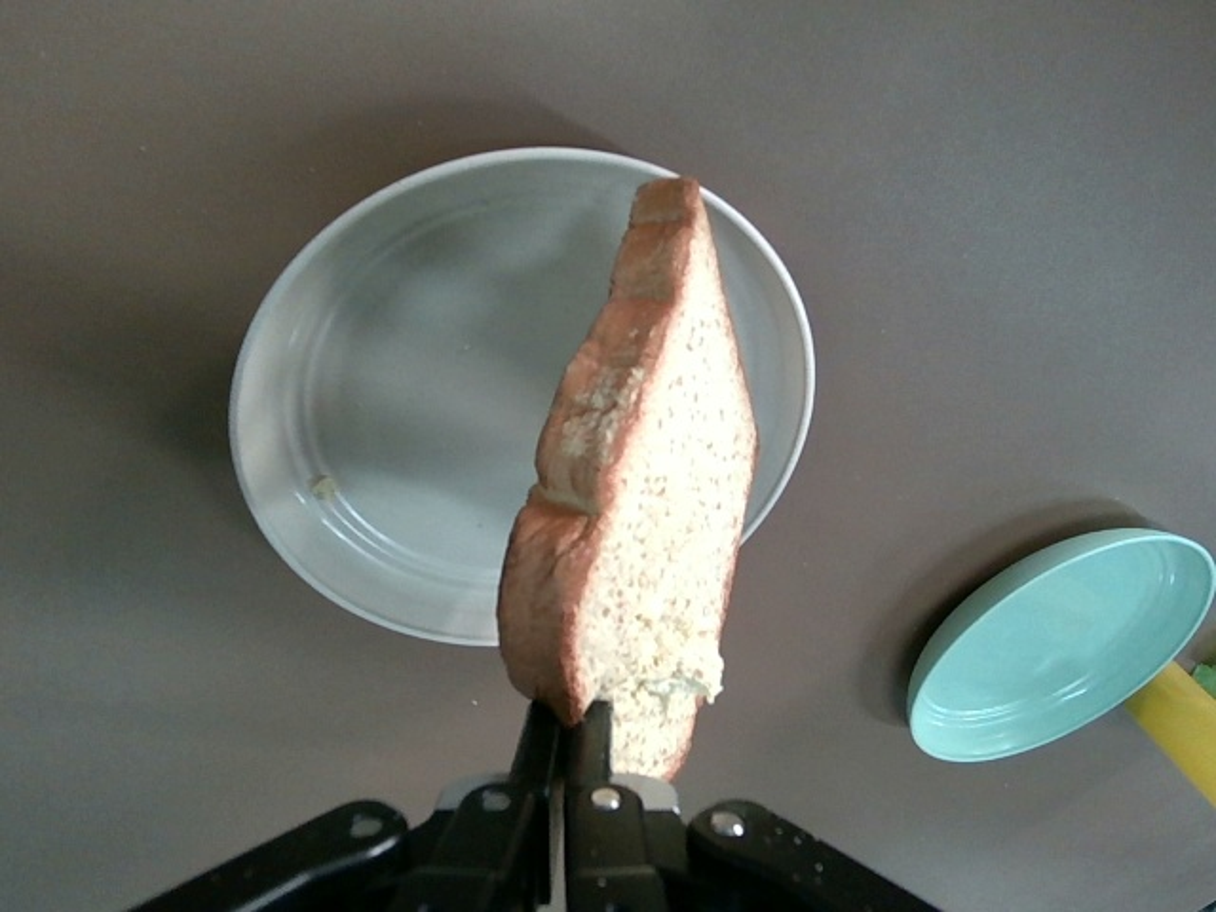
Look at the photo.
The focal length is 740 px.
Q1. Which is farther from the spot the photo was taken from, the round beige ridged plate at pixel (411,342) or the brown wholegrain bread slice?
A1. The round beige ridged plate is more distant.

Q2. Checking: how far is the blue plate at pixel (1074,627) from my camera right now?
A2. It's 18.1 inches away.

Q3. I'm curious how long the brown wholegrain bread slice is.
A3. I'd say 4.6 inches.

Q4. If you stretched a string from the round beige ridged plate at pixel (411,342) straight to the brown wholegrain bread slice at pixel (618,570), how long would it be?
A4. My estimate is 5.1 inches.

